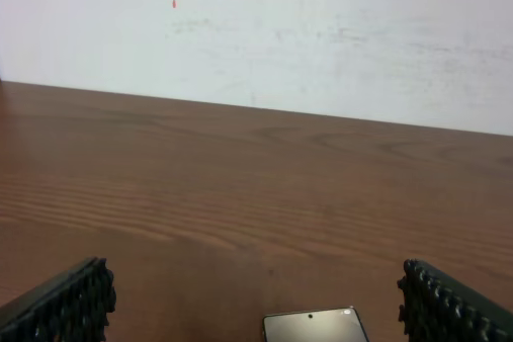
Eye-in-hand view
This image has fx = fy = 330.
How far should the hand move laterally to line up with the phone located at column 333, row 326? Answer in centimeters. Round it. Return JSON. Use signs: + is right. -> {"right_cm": 5}
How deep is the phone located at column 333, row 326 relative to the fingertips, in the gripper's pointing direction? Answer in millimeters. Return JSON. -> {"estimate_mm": 97}
